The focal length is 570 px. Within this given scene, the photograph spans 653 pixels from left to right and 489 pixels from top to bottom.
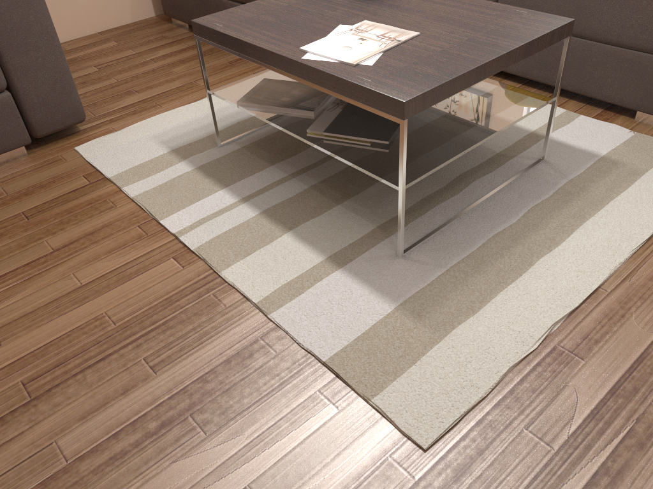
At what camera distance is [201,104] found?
2.89 meters

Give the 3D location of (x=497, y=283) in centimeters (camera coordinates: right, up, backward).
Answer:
(53, -12, -174)

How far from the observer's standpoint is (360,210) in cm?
208

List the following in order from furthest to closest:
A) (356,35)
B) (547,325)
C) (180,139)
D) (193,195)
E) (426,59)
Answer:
(180,139)
(193,195)
(356,35)
(426,59)
(547,325)

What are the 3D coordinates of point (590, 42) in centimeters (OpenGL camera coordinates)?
(115, 88, -246)

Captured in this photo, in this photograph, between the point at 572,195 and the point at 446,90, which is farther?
the point at 572,195

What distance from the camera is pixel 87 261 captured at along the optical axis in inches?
77.3

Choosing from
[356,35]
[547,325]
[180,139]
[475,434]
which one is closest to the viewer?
[475,434]

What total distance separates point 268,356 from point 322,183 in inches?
34.4

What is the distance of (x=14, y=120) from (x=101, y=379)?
59.0 inches

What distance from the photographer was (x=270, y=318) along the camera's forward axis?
1687 mm

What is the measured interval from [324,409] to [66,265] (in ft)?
3.57

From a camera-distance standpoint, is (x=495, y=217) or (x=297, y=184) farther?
(x=297, y=184)

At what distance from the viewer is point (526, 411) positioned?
139cm

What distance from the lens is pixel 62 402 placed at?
1502 millimetres

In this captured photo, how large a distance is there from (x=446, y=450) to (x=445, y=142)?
1.02 m

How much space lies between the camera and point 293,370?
60.5 inches

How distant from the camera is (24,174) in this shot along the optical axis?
246 centimetres

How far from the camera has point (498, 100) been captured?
2.12 metres

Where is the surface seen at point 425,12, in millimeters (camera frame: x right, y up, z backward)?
(365, 855, -2081)

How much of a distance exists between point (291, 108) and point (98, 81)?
1.66 m

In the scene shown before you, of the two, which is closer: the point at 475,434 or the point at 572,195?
the point at 475,434

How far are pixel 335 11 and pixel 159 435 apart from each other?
1620mm
